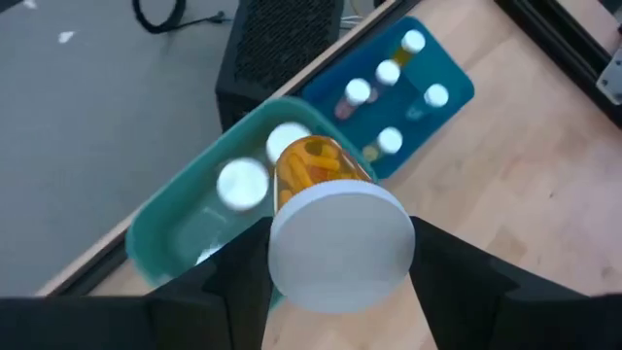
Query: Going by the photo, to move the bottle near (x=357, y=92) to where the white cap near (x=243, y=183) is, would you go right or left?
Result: left
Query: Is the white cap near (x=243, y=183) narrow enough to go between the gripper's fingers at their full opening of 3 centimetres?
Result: No.
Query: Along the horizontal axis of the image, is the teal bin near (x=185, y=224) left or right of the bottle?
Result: left
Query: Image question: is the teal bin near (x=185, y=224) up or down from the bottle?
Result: down
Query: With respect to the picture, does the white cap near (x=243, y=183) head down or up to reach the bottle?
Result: up
